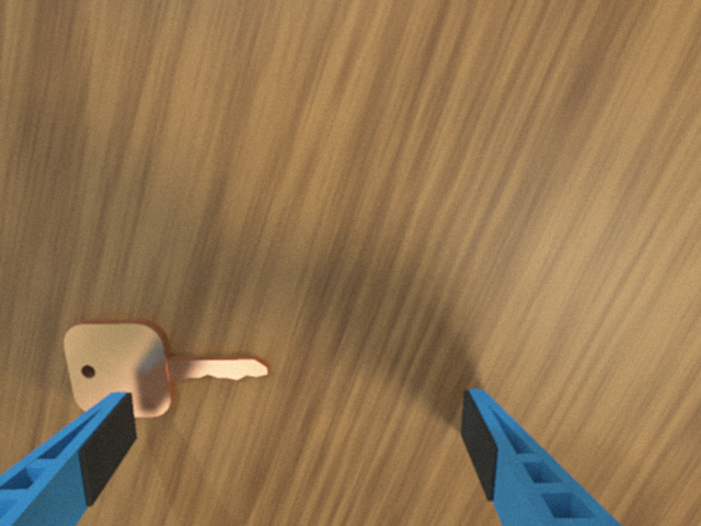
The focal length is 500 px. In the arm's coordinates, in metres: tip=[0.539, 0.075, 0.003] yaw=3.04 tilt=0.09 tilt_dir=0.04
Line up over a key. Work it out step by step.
Key: pixel (139, 364)
Going straight down, the gripper lands at: (302, 404)
Error right in the picture ≈ -0.043 m
Error up in the picture ≈ 0.012 m
Picture right, in the arm's axes = (cos(yaw), sin(yaw)) = (cos(3.04), sin(3.04)) = (-0.995, 0.101)
Picture up, in the arm's axes = (-sin(yaw), cos(yaw)) = (-0.101, -0.995)
Move = error right × picture right + error up × picture up = -0.043 × (-0.995, 0.101) + 0.012 × (-0.101, -0.995) = (0.042, -0.016) m
Goal = tip + move = (0.539, 0.075) + (0.042, -0.016) = (0.581, 0.059) m
Length of the move = √(0.042² + (-0.016)²) = 0.045 m
Lined up to begin with (within 0.02 m)? 0.045 ≥ 0.02, so no
